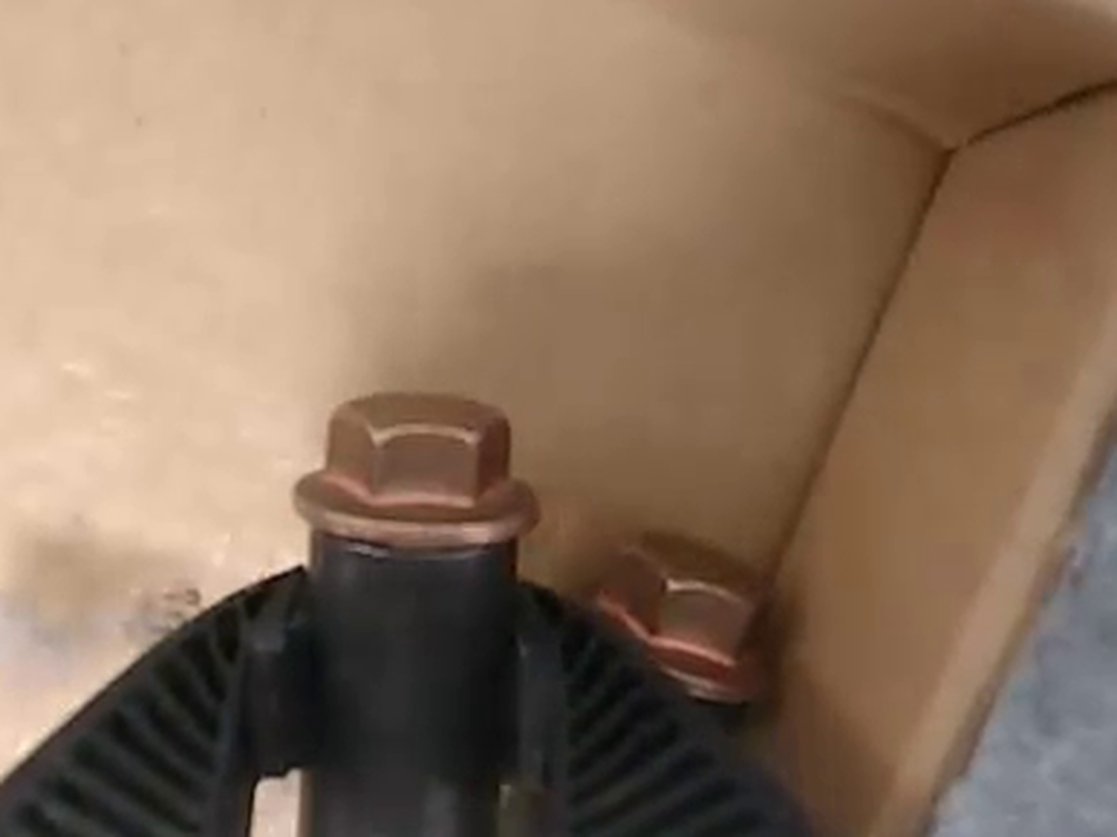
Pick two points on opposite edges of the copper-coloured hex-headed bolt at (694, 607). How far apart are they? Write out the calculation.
True size ~ 1.9 cm
Edge pixels: (625, 545), (767, 673)
Size in pixels = sqrt((767 - 625)**2 + (673 - 545)**2) = 191 px
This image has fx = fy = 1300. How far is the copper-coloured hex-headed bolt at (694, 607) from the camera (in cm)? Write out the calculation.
Depth = focal length * true size / size in pixels = 1300 * 1.9 / 191 = 12.9 cm
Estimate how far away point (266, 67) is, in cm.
13.7
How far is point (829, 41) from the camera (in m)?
0.125
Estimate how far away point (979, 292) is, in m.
0.119
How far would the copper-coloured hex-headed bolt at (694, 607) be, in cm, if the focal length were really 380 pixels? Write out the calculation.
Depth = focal length * true size / size in pixels = 380 * 1.9 / 191 = 3.8 cm
